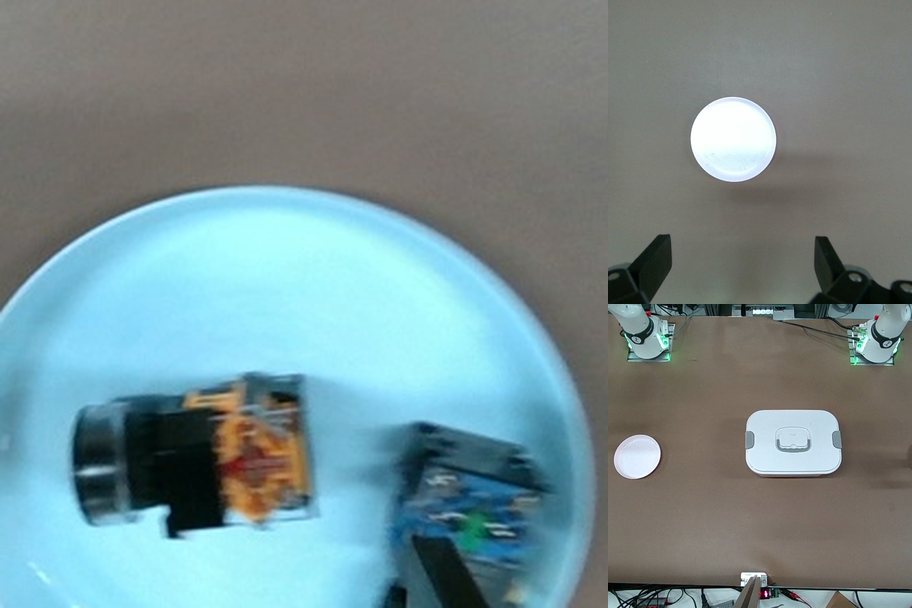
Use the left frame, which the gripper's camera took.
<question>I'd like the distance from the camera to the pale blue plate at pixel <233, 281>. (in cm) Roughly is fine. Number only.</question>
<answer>25</answer>
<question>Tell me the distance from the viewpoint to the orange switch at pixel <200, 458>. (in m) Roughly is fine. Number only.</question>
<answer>0.24</answer>
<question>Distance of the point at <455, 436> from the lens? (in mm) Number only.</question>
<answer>256</answer>
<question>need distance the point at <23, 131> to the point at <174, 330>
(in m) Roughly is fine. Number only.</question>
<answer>0.07</answer>
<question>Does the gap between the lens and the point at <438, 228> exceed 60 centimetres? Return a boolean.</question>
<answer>false</answer>
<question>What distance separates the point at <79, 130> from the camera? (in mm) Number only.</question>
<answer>239</answer>
